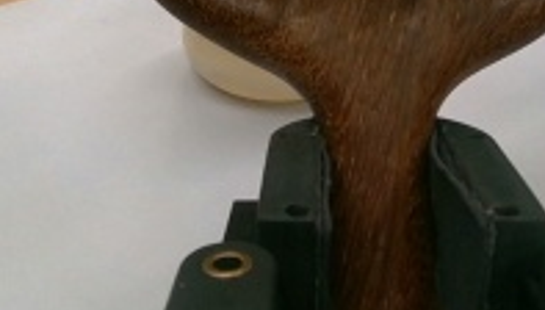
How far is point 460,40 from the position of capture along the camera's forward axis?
82 mm

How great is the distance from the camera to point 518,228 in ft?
0.213

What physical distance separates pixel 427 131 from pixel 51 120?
0.246 metres

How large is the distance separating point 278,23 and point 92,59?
0.274 meters

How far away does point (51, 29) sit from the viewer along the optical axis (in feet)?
1.200

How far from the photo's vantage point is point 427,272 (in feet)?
0.264

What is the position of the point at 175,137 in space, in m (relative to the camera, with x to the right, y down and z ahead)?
(-0.044, -0.008, 0.280)

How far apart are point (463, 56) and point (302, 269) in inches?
1.51

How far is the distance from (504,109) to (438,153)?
0.221m

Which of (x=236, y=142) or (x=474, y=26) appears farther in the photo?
(x=236, y=142)

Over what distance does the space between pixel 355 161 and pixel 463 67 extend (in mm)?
21

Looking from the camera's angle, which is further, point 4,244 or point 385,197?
point 4,244

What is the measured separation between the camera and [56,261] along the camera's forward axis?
22.8cm

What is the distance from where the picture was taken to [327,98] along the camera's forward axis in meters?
0.084

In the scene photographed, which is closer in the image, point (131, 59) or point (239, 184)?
point (239, 184)

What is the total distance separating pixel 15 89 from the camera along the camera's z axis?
1.041 feet

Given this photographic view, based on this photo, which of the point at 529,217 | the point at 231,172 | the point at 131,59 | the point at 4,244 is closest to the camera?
the point at 529,217

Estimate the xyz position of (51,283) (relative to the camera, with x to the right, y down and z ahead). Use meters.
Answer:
(-0.078, 0.045, 0.220)

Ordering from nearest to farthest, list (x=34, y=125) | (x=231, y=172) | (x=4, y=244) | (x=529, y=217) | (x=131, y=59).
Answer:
(x=529, y=217) < (x=4, y=244) < (x=231, y=172) < (x=34, y=125) < (x=131, y=59)

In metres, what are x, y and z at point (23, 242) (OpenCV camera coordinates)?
(-0.094, 0.033, 0.236)

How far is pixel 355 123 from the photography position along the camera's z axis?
0.275ft

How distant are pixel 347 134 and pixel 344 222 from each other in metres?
0.012

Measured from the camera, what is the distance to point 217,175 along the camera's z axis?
259mm
